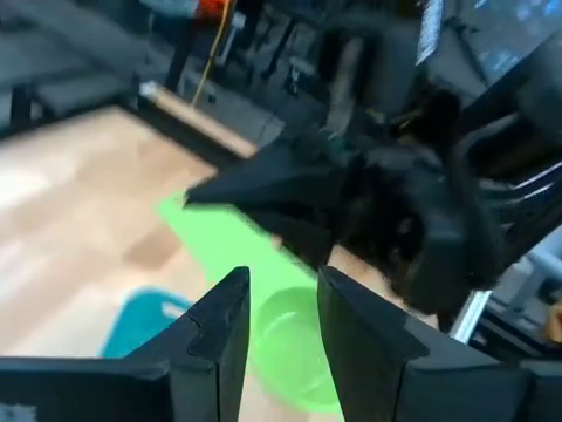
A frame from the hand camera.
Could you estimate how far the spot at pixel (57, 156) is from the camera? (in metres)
0.534 metres

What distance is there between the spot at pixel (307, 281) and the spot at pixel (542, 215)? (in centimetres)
58.8 centimetres

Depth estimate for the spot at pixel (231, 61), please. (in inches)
135.8 inches

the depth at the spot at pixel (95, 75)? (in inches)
106.1 inches

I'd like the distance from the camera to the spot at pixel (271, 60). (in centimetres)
348.9 centimetres

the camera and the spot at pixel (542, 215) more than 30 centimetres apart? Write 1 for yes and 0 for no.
1

